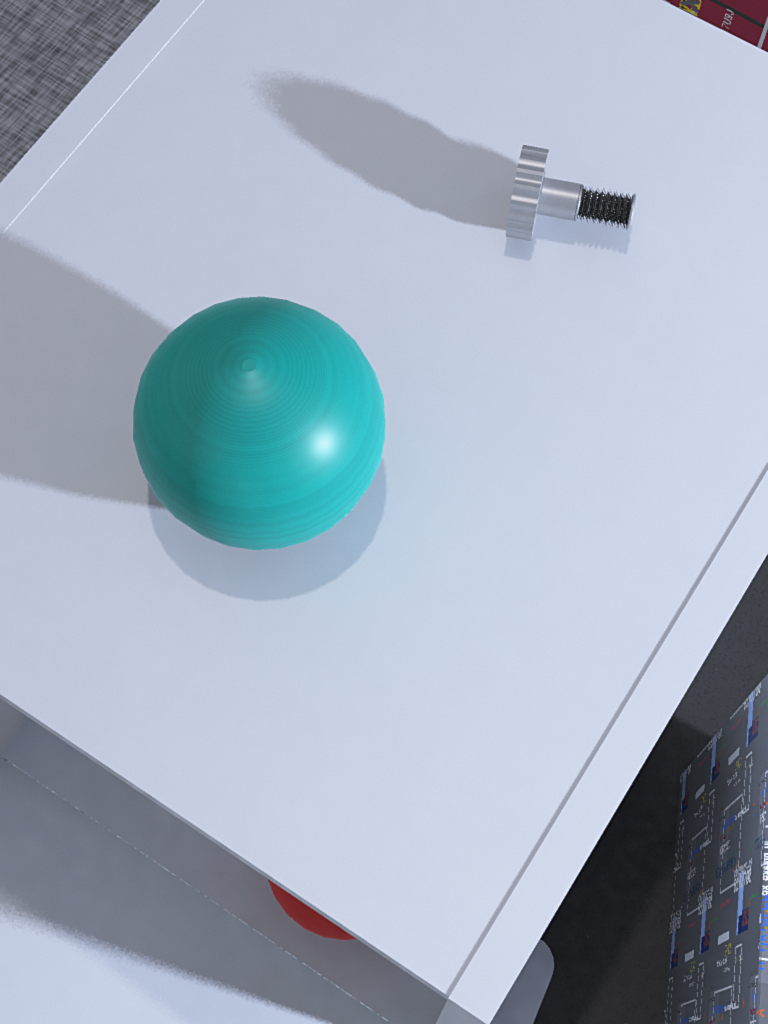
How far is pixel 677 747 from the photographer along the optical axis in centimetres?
74.6

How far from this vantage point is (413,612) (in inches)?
17.21

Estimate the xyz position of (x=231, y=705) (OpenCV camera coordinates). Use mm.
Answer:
(-43, 55, 427)

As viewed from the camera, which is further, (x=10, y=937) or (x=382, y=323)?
(x=10, y=937)

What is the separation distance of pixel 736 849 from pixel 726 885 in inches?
0.76

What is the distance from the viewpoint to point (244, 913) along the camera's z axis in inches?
27.74

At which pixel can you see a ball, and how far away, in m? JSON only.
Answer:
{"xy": [259, 423], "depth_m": 0.386}

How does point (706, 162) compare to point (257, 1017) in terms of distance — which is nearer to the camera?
point (706, 162)

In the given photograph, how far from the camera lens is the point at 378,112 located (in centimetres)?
50.2

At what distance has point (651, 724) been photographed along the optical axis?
42.4 cm

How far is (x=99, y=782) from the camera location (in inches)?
28.65

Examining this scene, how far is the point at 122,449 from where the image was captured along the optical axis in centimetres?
45.7

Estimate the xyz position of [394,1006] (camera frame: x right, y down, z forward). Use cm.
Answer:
(0.5, 22.7, 68.9)

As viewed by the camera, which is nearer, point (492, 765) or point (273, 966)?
point (492, 765)

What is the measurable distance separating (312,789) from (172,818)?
1.055 ft

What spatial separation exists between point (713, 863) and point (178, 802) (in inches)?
11.54

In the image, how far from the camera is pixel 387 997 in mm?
690

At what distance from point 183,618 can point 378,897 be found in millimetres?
97
